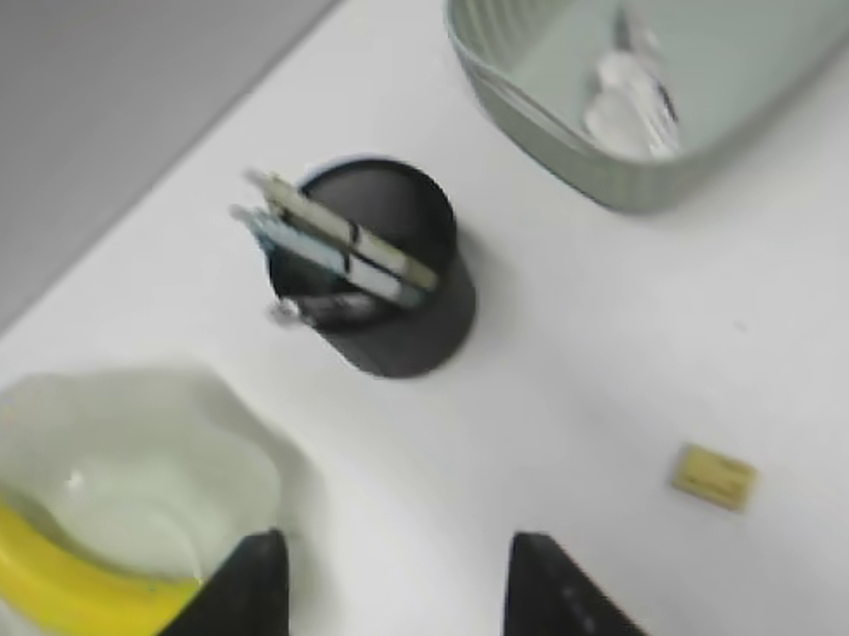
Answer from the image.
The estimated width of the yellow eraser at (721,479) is 2.2 centimetres.
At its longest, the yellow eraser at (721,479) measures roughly 3.3 centimetres.
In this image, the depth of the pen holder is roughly 37.1 centimetres.
